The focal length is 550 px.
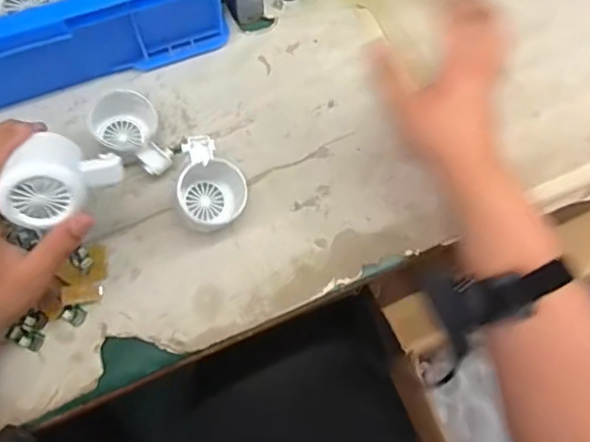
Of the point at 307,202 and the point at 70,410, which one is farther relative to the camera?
the point at 307,202

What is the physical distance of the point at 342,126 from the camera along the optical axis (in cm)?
55.1

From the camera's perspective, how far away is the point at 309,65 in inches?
22.79

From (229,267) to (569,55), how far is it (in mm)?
452

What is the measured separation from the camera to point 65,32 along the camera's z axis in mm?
465

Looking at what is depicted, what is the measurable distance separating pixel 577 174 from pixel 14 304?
0.51 meters

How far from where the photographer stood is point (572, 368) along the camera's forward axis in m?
0.40

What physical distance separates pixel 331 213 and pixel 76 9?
0.954ft

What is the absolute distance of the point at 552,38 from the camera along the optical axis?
1.997 feet

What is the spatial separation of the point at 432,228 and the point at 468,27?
0.18 metres

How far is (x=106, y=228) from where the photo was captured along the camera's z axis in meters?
0.51

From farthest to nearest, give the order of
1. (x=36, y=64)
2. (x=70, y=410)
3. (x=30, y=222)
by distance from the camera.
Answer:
(x=36, y=64) > (x=70, y=410) > (x=30, y=222)

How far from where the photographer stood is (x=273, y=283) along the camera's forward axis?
49.3 cm

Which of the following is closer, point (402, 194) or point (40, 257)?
point (40, 257)

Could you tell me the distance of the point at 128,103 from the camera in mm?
526

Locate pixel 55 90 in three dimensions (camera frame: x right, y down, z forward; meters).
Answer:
(-0.249, -0.138, 0.559)

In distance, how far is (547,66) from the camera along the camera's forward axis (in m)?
0.59

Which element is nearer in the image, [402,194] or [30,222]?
[30,222]

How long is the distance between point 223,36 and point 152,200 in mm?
193

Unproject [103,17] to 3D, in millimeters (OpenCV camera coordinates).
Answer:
(-171, -183, 471)

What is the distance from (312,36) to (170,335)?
34.8 centimetres

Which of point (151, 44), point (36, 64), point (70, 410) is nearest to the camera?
point (70, 410)

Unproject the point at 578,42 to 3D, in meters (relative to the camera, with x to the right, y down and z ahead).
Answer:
(0.331, -0.210, 0.612)
